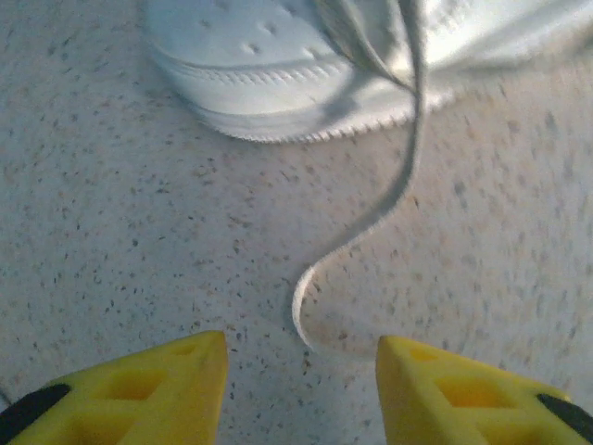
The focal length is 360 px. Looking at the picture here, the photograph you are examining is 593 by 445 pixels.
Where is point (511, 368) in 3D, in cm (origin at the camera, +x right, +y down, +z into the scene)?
(7.9, 5.4, 13.1)

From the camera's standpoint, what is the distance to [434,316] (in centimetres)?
13.8

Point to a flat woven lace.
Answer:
[408, 176]

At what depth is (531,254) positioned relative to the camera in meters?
0.13

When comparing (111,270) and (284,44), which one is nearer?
(284,44)

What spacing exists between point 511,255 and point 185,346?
116 millimetres

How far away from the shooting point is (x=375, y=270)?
5.63 inches

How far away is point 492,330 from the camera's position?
133 mm

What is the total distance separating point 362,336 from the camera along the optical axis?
0.473ft

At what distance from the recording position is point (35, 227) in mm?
185

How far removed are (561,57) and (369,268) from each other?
0.10 m

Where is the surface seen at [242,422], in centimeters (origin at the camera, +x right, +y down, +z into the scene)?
(-2.4, 8.7, 15.6)

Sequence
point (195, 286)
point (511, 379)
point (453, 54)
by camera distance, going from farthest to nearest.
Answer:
point (195, 286) → point (453, 54) → point (511, 379)

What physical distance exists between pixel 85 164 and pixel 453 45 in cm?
17.0

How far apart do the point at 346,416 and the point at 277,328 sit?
45 millimetres

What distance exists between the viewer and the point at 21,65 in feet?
0.62

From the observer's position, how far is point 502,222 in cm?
13.2

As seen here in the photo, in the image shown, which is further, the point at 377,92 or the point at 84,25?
the point at 84,25
